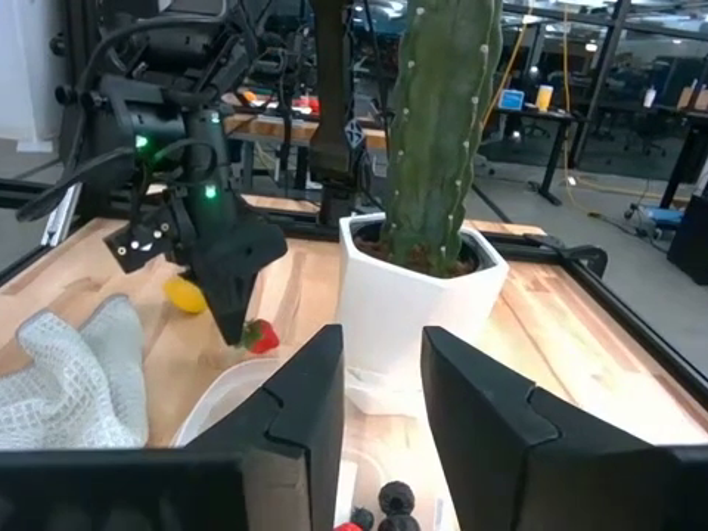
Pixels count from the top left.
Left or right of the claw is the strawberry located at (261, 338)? left
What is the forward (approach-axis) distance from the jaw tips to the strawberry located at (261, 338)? roughly 298 mm
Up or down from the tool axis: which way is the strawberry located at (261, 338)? down
